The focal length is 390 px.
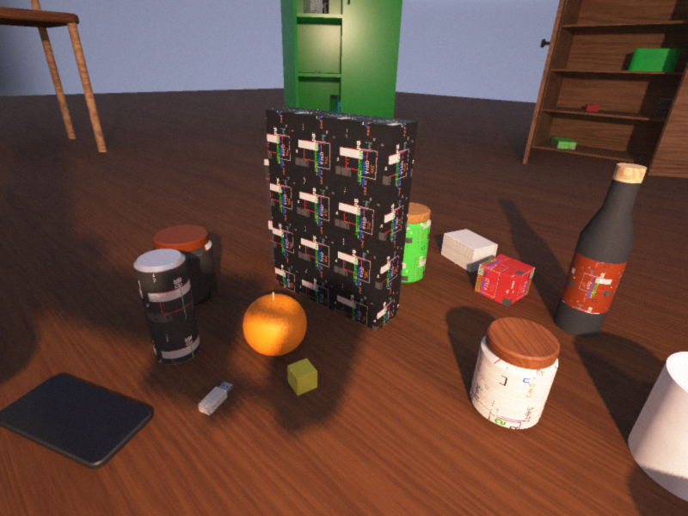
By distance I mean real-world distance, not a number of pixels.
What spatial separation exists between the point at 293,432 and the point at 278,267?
29.4cm

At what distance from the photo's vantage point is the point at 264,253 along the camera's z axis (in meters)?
0.76

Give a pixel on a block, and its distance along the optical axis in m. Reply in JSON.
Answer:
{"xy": [302, 377], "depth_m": 0.426}

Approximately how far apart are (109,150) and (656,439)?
71.21 inches

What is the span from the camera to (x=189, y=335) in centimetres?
46.6

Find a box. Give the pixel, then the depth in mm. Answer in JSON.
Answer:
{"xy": [468, 248], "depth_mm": 698}

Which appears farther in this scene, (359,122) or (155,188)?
(155,188)

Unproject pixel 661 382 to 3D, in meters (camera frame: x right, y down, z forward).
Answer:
(0.284, 0.111, 0.349)

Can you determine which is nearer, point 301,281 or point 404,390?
point 404,390

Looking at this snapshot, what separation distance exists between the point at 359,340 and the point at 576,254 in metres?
0.31

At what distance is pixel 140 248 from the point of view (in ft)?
2.49

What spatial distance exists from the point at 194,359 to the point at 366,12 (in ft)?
6.48

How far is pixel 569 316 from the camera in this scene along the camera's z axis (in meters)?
0.54

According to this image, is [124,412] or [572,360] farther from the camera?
[572,360]

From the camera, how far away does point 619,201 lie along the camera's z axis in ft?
1.55

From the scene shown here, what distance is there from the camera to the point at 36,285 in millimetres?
630

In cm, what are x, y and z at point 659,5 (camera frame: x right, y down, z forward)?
(124.7, -99.9, 154.9)

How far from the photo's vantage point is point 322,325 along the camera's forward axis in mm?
552

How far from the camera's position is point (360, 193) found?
1.572 ft

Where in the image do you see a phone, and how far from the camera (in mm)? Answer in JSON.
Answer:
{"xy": [76, 420], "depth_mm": 388}

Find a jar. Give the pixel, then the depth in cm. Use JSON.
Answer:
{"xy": [514, 372], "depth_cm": 36.8}
